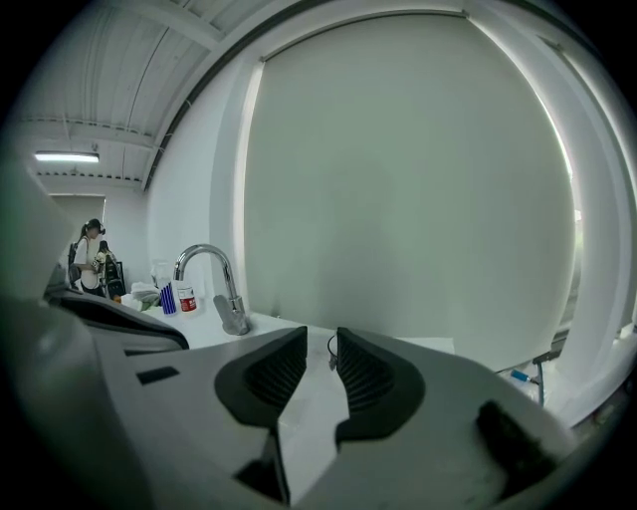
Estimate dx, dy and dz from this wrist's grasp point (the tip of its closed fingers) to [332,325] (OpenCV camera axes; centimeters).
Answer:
(4.9, 20.6, 40.2)

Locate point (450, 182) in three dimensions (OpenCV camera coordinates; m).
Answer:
(0.382, -0.208, 0.338)

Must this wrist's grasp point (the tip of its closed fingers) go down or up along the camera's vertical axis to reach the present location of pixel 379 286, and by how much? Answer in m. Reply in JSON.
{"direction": "down", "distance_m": 0.049}

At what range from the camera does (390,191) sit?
0.413m

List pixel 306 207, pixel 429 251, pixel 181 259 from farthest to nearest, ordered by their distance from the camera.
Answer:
pixel 306 207 > pixel 429 251 > pixel 181 259

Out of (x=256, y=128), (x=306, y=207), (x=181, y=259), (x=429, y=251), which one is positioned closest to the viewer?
(x=181, y=259)

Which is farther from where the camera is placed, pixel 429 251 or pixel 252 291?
pixel 252 291

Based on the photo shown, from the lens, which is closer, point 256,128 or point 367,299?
point 367,299

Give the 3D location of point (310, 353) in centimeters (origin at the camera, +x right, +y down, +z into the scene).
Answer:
(-2.4, 21.3, 28.6)

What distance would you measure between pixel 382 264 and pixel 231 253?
0.625 m

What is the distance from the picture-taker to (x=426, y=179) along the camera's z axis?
1.203ft

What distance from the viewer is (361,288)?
1.524 ft

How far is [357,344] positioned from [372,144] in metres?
0.554

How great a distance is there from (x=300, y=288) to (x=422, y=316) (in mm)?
429

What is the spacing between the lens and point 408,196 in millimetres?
393

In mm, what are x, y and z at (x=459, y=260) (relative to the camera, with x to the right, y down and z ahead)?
(401, 21, 345)

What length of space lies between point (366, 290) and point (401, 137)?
0.510 meters

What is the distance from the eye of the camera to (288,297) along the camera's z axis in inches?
22.87

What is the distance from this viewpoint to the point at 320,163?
1.624 ft

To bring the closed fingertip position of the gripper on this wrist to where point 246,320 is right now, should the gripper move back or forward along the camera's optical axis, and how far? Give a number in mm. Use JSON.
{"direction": "forward", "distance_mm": 270}

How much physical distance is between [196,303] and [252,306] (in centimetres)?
25.5

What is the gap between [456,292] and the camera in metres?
0.351

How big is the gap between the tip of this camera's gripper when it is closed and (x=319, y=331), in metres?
0.254

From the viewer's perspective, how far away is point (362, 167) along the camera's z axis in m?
0.439

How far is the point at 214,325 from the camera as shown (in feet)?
1.326

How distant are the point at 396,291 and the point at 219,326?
0.566 meters

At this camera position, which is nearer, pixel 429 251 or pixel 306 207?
pixel 429 251
